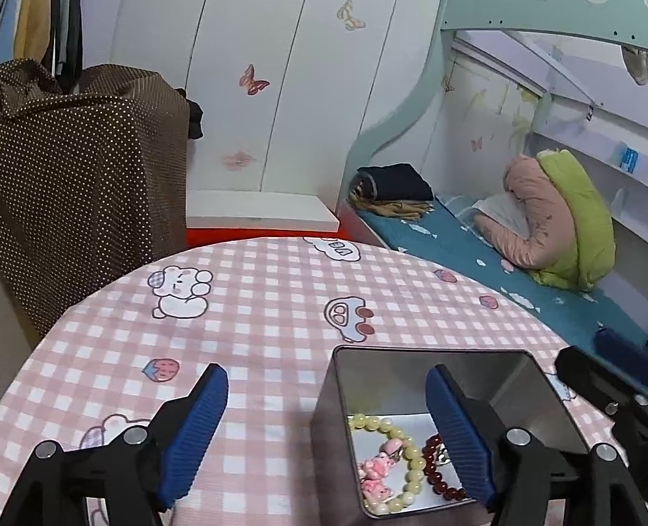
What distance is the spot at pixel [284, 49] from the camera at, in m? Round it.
About 1.18 m
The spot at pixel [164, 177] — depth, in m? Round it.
About 0.78 m
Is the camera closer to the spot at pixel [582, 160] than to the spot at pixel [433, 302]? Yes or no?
No
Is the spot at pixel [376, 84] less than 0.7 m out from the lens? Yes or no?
No
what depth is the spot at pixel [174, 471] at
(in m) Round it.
About 0.06 m
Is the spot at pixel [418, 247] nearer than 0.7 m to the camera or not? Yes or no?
No
